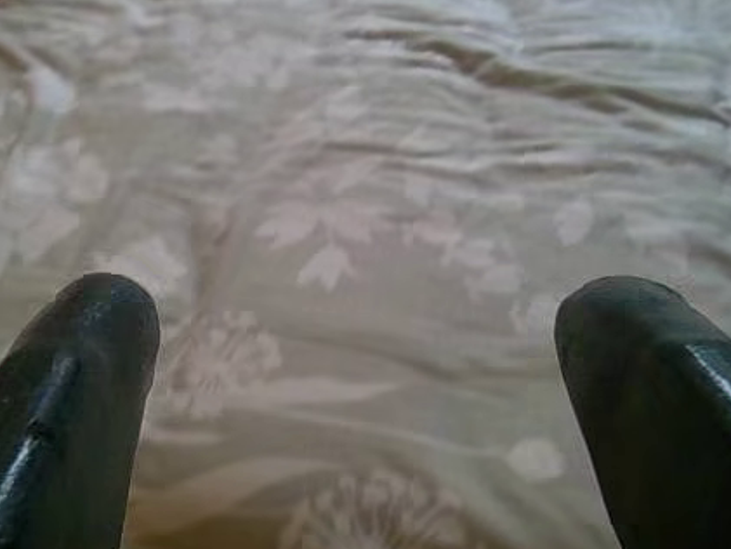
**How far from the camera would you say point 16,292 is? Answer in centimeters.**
35.8 cm

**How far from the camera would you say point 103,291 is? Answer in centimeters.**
9.2 cm

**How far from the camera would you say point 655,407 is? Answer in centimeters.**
7.9 cm

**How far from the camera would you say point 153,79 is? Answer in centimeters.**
48.2 cm

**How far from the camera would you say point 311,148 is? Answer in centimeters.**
43.1 cm

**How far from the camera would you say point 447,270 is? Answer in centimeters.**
36.6 cm

